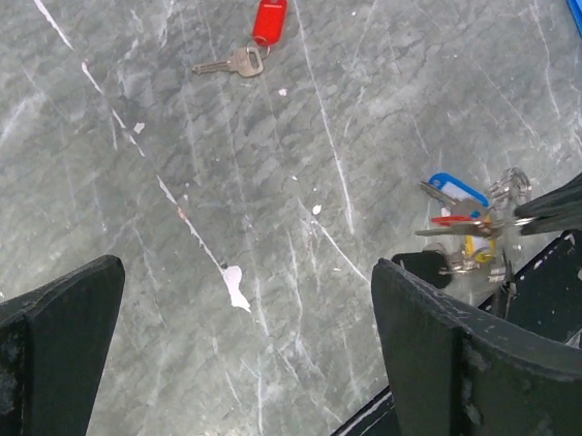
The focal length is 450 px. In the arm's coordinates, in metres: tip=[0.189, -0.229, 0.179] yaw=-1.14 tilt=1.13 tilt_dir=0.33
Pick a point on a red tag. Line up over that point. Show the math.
Red tag: pixel (268, 18)
Going straight down, the gripper lands at: (203, 293)
Error right in the image ≈ 0.039 m
Error up in the image ≈ 0.213 m
Image right, in the arm's axes = (cos(yaw), sin(yaw)) = (cos(-1.14), sin(-1.14)) = (0.418, -0.909)
Image up, in the arm's axes = (-sin(yaw), cos(yaw)) = (0.909, 0.418)
Move = error right × image right + error up × image up = 0.039 × (0.418, -0.909) + 0.213 × (0.909, 0.418) = (0.210, 0.054) m
Target = tip + move = (0.189, -0.229) + (0.210, 0.054) = (0.399, -0.175) m
Length of the move = √(0.210² + 0.054²) = 0.217 m
Lined up before the move (within 0.02 m)? 0.217 ≥ 0.02, so no
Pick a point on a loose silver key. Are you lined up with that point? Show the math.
Loose silver key: pixel (235, 65)
Going straight down, the gripper lands at: (203, 293)
Error right in the image ≈ 0.015 m
Error up in the image ≈ 0.171 m
Image right, in the arm's axes = (cos(yaw), sin(yaw)) = (cos(-1.14), sin(-1.14)) = (0.418, -0.909)
Image up, in the arm's axes = (-sin(yaw), cos(yaw)) = (0.909, 0.418)
Move = error right × image right + error up × image up = 0.015 × (0.418, -0.909) + 0.171 × (0.909, 0.418) = (0.162, 0.058) m
Target = tip + move = (0.189, -0.229) + (0.162, 0.058) = (0.351, -0.171) m
Length of the move = √(0.162² + 0.058²) = 0.172 m
Lined up (within 0.02 m)? 0.172 ≥ 0.02, so no
